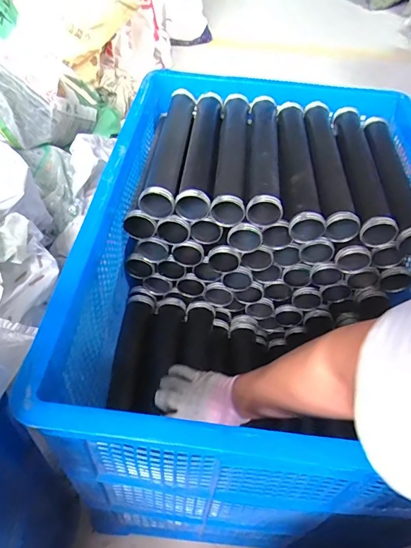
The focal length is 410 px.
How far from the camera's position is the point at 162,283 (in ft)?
2.735

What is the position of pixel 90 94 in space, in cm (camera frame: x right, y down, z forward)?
(-41.9, -65.0, 150.2)

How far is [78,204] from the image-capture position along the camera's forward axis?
3.363 feet

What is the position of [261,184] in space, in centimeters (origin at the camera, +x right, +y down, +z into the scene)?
(9.2, -14.6, 67.8)

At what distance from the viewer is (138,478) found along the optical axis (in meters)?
0.513

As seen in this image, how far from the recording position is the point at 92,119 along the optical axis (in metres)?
1.232

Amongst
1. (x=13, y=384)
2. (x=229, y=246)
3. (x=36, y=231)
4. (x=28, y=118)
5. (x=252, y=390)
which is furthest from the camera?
(x=28, y=118)

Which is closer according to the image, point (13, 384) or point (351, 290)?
point (13, 384)

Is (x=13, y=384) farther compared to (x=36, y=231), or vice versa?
(x=36, y=231)

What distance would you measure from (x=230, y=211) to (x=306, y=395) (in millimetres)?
348

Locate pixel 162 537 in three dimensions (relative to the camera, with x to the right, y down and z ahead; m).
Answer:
(-0.076, 0.470, 0.738)

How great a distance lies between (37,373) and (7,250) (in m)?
0.434

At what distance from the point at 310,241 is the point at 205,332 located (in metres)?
0.312

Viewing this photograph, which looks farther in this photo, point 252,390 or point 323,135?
point 323,135

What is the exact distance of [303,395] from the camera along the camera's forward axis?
43.5 cm

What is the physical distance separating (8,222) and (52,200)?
0.230 meters

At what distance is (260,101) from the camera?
866mm

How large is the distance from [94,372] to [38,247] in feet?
1.049

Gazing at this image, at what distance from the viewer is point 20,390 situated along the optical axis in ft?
1.284

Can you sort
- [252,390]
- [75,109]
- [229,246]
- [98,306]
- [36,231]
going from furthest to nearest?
[75,109] > [36,231] > [229,246] > [98,306] > [252,390]

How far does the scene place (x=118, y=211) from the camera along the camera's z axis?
0.685m

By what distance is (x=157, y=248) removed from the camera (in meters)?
0.768

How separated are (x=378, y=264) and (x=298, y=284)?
14.8 centimetres
